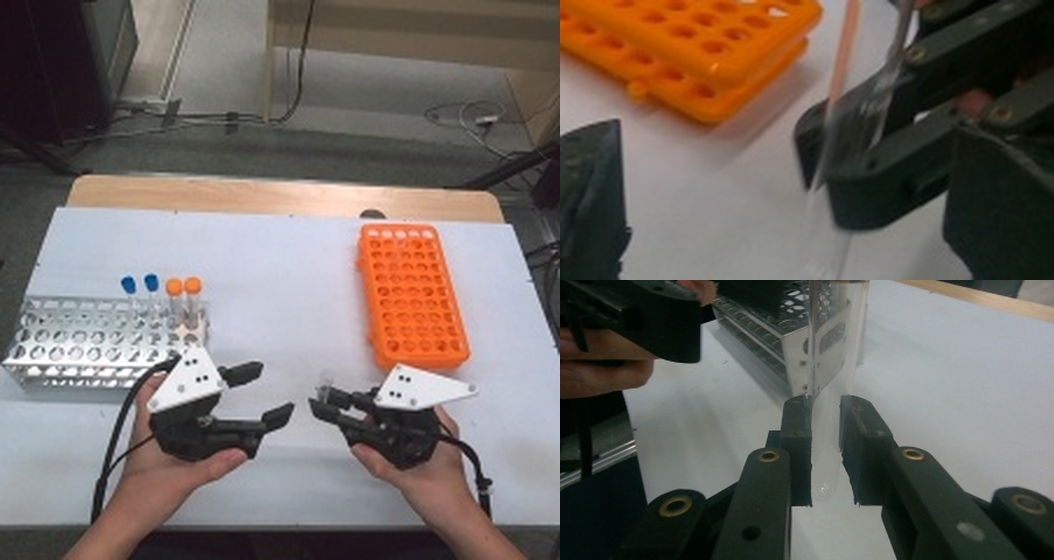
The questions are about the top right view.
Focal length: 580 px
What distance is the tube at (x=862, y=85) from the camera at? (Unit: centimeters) Estimated at 14.2 centimeters.
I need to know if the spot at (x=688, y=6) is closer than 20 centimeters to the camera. no
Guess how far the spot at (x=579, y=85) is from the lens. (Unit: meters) Its depth is about 0.329 meters.
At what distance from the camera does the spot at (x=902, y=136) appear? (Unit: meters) It's 0.151 meters away.
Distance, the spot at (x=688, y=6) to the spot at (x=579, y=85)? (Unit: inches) It's about 3.2 inches.
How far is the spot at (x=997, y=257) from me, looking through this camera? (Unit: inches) Estimated at 3.6 inches.
